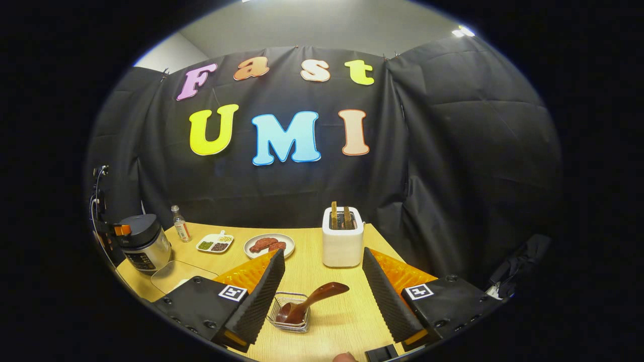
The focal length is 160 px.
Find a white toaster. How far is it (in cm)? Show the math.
Pixel: (342, 244)
Edges: (322, 235), (363, 235)
Apparent size = 363 - 322 = 41 px
Real size ≈ 11.7 cm
Distance from the camera = focal length · real size / apparent size = 160 · 11.7 / 41 = 45.7 cm
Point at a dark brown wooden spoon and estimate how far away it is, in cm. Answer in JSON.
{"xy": [309, 300], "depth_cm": 19.8}
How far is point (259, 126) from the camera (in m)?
0.81
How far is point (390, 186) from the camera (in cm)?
94.5
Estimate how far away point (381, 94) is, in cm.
94.6
